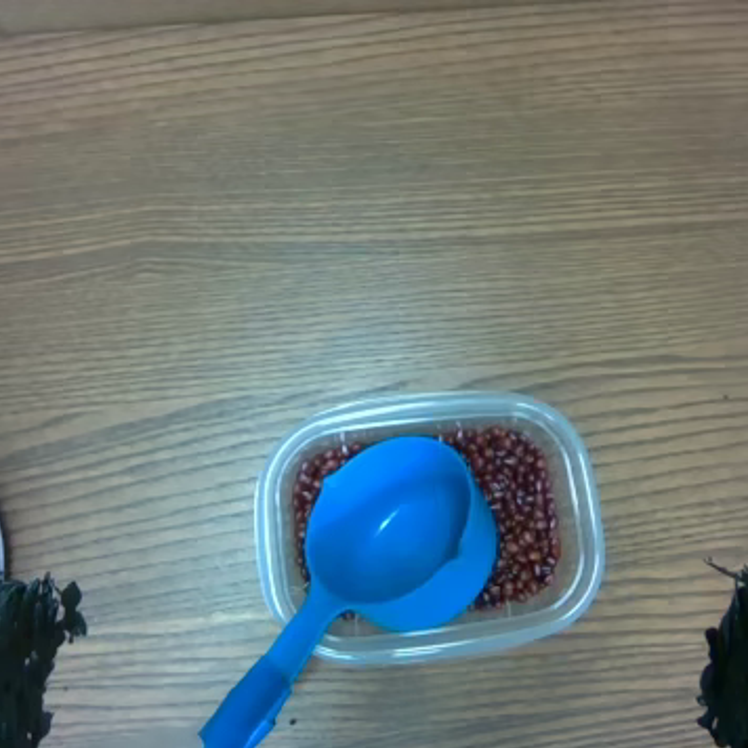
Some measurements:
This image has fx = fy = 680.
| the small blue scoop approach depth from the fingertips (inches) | 6.4 |
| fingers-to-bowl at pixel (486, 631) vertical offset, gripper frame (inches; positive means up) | -6.4 |
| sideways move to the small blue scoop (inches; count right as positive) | 0.1 |
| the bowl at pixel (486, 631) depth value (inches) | 12.1 |
